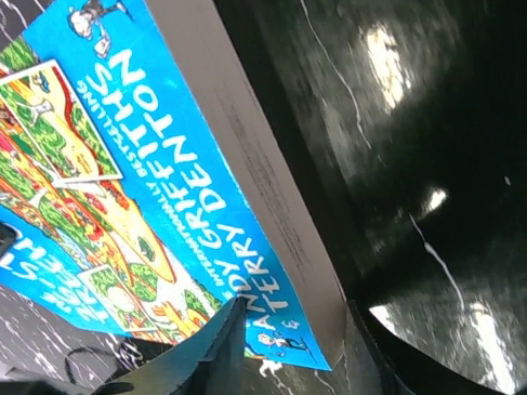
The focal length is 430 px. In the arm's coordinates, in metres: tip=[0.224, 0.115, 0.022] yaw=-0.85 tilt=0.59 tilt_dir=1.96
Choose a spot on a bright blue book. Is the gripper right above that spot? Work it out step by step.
Bright blue book: at (83, 145)
Where the gripper would land: (293, 308)
Offset right in the picture: about -0.066 m
Offset up in the picture: about 0.052 m
Picture right, in the arm's axes = (cos(yaw), sin(yaw)) = (cos(-0.85), sin(-0.85)) = (0.660, -0.751)
Picture up, in the arm's axes = (-sin(yaw), cos(yaw)) = (0.751, 0.660)
Move = offset right * picture right + offset up * picture up = -0.066 * (0.660, -0.751) + 0.052 * (0.751, 0.660) = (-0.005, 0.084) m
Goal = tip + move = (0.224, 0.115) + (-0.005, 0.084) = (0.219, 0.199) m
Distance to move = sqrt((-0.005)^2 + 0.084^2) = 0.084 m
Lined up (within 0.02 m)? 0.084 >= 0.02, so no
